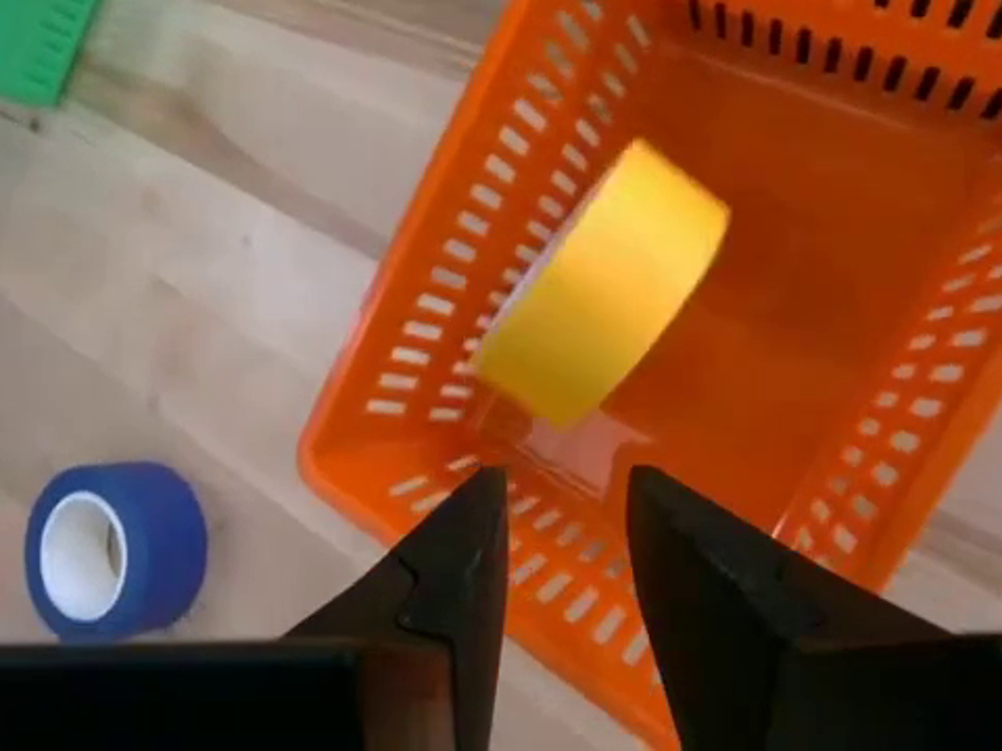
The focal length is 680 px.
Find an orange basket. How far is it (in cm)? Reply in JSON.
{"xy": [917, 274], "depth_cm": 15.5}
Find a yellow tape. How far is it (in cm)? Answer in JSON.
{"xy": [604, 282], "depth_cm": 12.1}
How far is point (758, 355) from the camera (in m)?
0.169
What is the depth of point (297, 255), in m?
0.228
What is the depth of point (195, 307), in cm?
24.6
